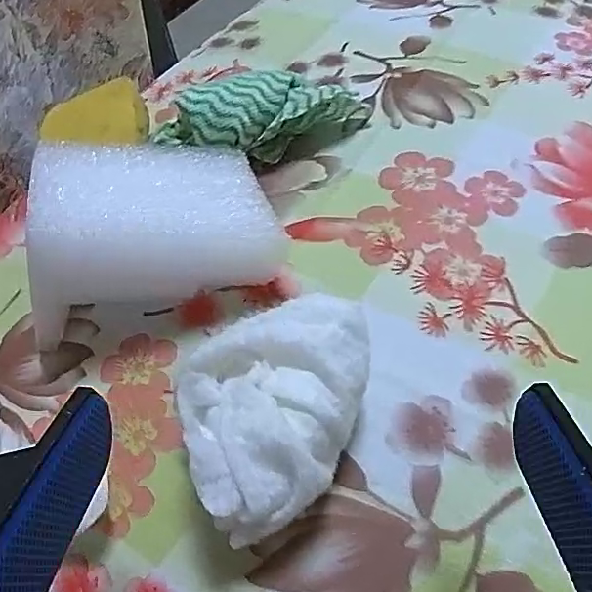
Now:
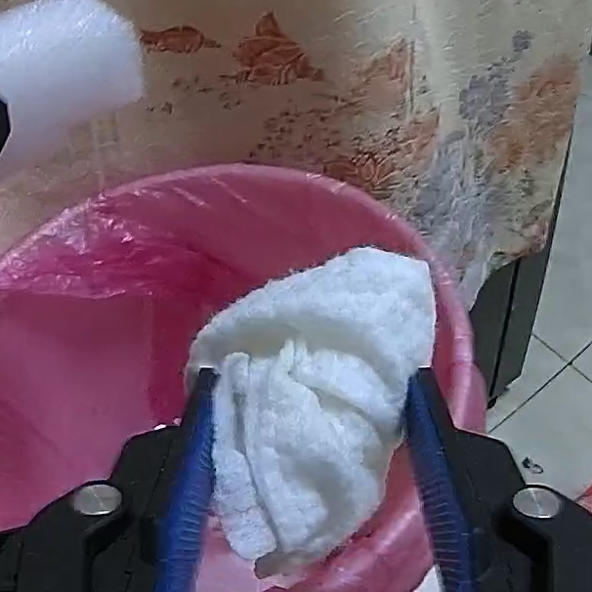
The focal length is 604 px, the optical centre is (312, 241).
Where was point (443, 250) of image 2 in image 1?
[10, 111]
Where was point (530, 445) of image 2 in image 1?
hidden
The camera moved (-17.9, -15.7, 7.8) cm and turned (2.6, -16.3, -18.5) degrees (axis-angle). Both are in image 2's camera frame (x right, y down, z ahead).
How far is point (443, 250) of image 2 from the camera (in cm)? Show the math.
Match in image 1: (10, 111)
Lens distortion: too large to triangulate
Estimated depth ≈ 46.2 cm
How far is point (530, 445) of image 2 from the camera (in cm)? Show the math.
Match in image 1: hidden, so can't triangulate
Estimated depth ≈ 87.0 cm
